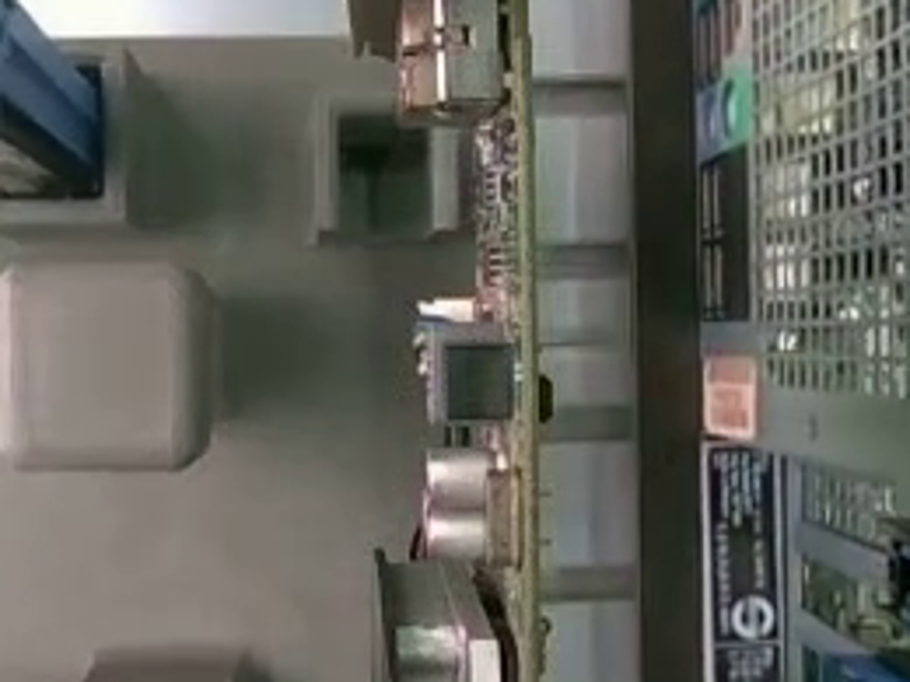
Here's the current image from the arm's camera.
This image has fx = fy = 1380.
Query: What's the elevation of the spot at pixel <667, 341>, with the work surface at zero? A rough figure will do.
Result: It's 0 centimeters up.
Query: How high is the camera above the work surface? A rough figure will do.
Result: It's 33 centimeters up.
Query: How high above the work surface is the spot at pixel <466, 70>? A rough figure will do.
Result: It's 19 centimeters up.
